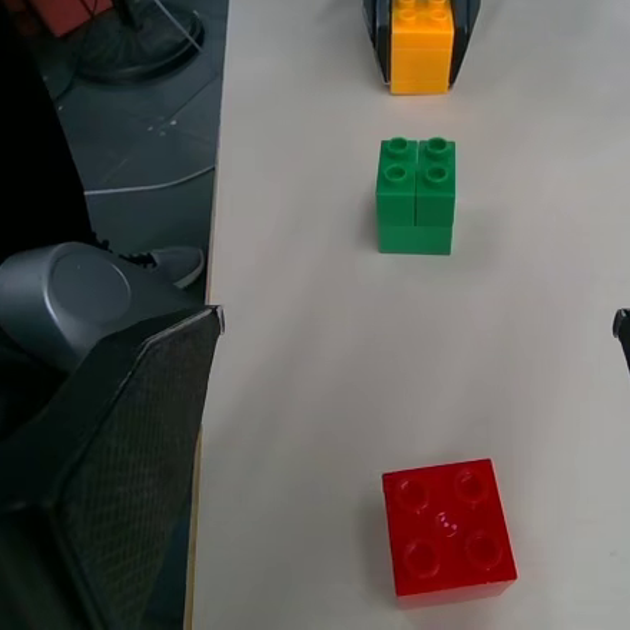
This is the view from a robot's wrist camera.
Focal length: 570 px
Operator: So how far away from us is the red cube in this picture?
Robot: 14.5 cm.
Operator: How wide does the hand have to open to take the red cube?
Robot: 3.0 cm.
